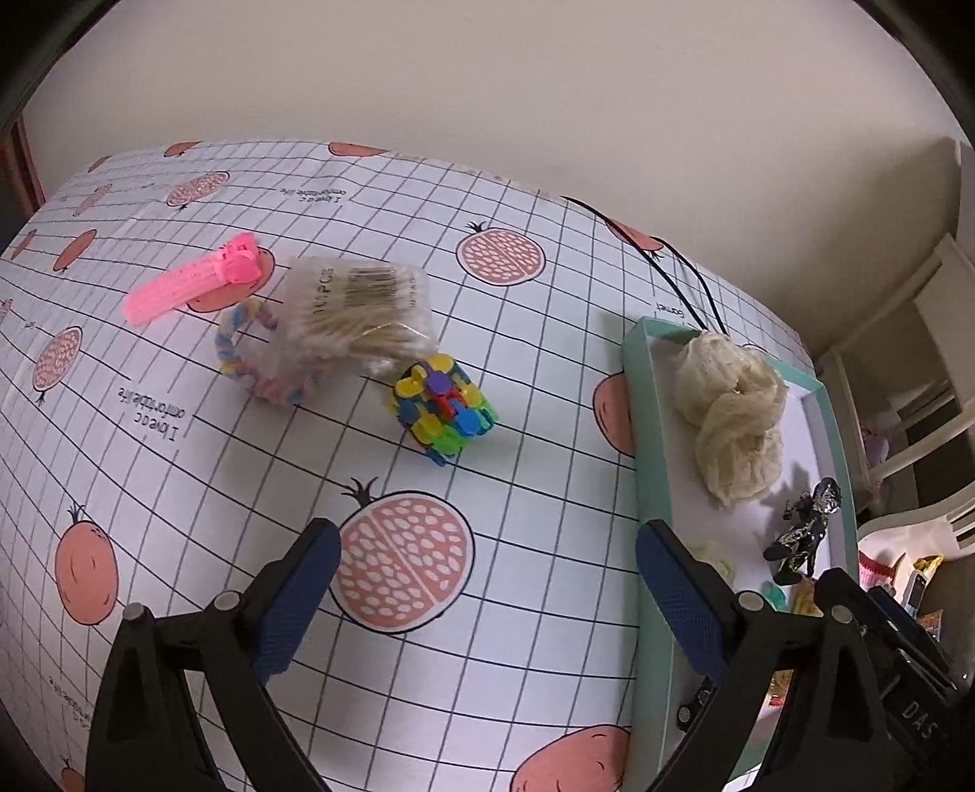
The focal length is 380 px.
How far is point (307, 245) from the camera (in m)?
0.22
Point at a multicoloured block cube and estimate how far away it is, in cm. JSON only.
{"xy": [443, 407], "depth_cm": 15.3}
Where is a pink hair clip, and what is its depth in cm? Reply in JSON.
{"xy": [191, 284], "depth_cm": 17.2}
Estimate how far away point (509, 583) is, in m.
0.16
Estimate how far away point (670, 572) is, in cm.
8.3
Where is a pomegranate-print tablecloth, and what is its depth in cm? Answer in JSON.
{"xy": [427, 671], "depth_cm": 13.6}
